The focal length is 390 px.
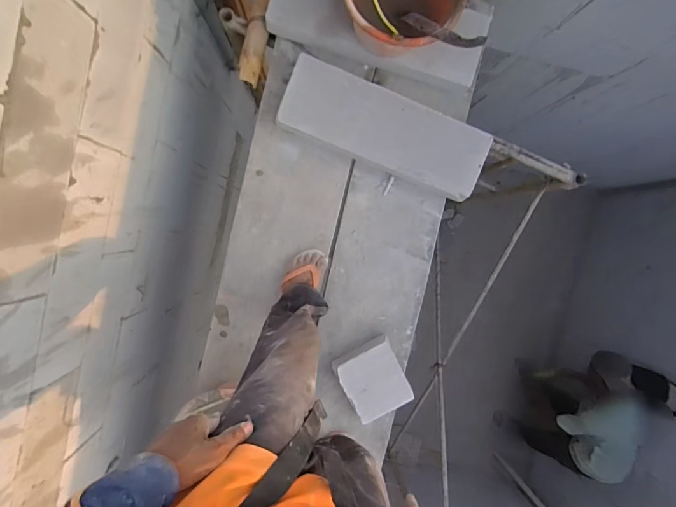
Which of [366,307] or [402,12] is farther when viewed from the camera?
[366,307]

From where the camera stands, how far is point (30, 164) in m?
0.742

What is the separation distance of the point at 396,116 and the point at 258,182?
0.467 meters

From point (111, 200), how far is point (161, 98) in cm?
42.1

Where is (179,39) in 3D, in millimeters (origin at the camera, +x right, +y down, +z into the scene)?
(-536, -722, 1302)

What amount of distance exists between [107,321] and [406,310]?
3.118 feet

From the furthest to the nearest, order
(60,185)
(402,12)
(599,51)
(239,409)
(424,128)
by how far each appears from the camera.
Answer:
(599,51) → (424,128) → (402,12) → (60,185) → (239,409)

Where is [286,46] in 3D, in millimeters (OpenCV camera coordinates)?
(-159, -633, 1190)

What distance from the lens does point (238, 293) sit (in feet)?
4.019

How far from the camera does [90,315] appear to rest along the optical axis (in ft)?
3.564

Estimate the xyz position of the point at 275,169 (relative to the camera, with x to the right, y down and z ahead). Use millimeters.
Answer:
(-198, -265, 1224)

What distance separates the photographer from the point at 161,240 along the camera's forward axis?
1.536m

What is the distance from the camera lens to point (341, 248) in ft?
4.124

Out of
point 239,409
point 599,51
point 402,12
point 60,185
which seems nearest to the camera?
point 239,409

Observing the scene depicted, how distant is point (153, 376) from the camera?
1720 mm

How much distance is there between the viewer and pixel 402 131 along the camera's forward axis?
3.909ft

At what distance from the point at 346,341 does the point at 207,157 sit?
121.8 cm

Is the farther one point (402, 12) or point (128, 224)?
point (128, 224)

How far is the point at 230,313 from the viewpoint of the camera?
1226 millimetres

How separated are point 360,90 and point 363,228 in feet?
1.357

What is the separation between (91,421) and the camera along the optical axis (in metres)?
1.234

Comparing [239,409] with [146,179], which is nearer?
[239,409]

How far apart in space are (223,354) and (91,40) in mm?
892
